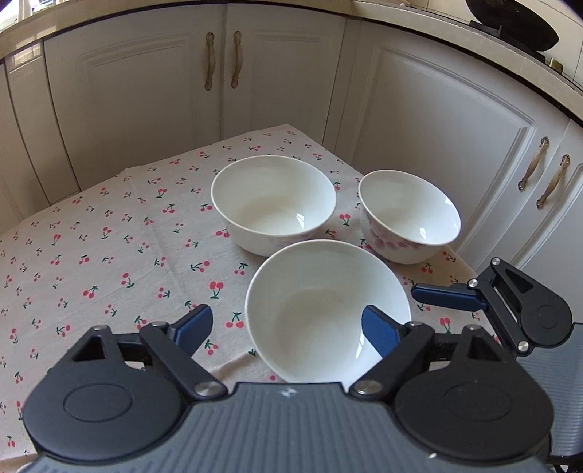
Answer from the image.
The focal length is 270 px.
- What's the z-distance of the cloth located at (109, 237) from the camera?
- It's about 9.7 in away.
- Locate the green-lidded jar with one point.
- I'd need a view that shows the green-lidded jar, and this one doesn't.
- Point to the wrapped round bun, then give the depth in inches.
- I can't answer that: there isn't a wrapped round bun in the photo.
